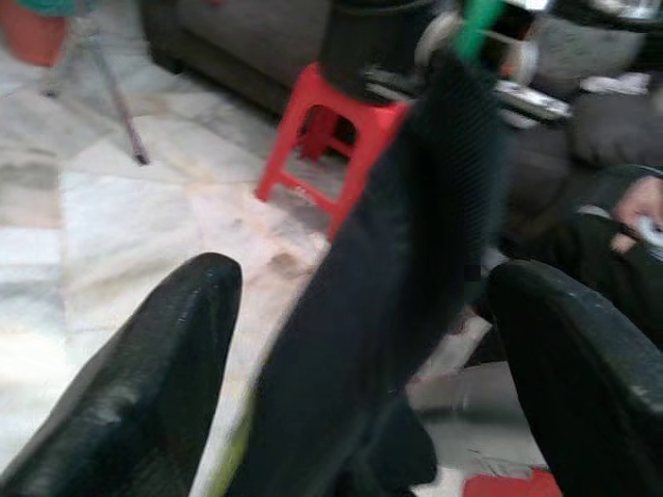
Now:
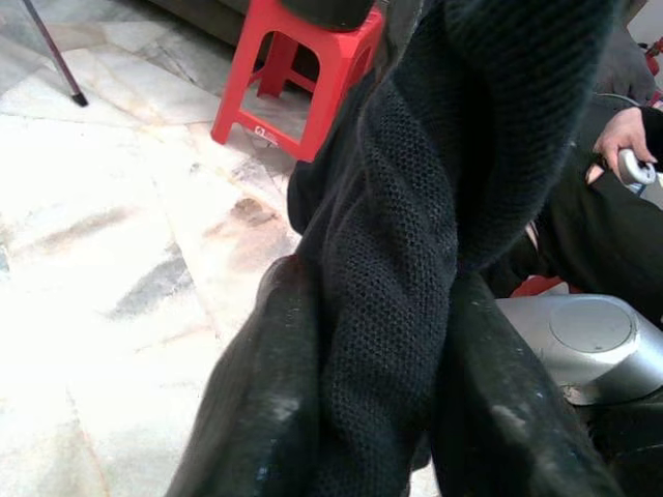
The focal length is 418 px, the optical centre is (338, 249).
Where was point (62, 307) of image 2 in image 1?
hidden
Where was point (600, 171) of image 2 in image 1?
[625, 239]
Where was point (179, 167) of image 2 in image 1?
[223, 222]
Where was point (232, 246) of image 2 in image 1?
[266, 298]
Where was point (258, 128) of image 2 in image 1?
[298, 189]
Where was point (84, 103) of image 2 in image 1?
[143, 162]
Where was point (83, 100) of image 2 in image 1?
[143, 160]
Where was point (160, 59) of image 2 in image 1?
[212, 125]
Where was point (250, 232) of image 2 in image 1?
[284, 285]
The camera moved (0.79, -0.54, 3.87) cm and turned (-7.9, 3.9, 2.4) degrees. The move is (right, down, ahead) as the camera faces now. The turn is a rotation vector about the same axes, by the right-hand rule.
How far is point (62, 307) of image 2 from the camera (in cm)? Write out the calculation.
Match in image 1: hidden, so can't triangulate
Depth by eye ≈ 78.4 cm
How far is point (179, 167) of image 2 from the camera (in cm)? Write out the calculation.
Match in image 1: (223, 222)
Lens distortion: small
Without the rotation = (223, 222) rotated by (7.9, -3.9, -2.4) degrees = (187, 168)
Parallax in x = 187 - 179 = 8 px, too small to triangulate
Depth by eye ≈ 109.9 cm
